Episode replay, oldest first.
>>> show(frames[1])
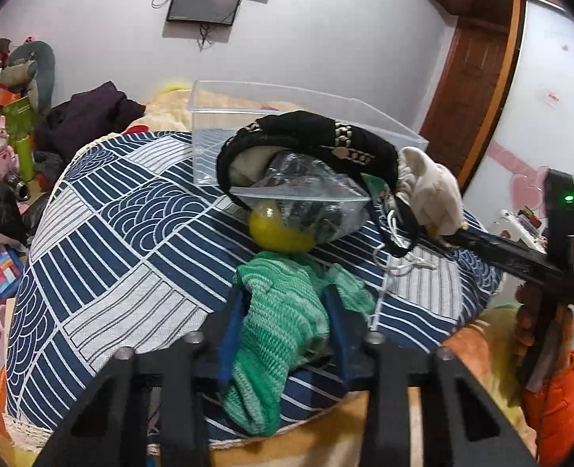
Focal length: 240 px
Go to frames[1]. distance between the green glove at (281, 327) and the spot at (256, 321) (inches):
0.4
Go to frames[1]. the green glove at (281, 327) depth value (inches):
3.7
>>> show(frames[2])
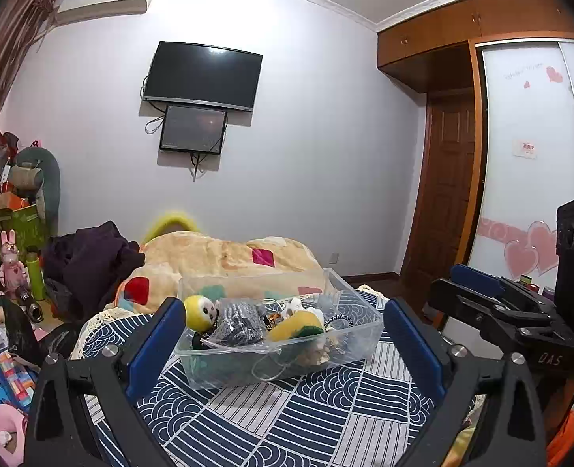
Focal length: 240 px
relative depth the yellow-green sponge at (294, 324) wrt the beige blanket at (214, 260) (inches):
-21.4
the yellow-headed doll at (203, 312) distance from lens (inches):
10.8
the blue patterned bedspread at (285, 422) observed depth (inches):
8.0
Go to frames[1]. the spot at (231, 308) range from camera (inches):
3.7
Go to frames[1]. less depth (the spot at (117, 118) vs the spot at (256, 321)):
spot at (256, 321)
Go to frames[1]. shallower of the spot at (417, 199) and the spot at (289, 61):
spot at (417, 199)
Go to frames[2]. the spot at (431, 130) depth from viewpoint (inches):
78.1
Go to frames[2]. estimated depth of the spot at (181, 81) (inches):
46.8
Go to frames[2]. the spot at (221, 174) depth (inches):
60.4
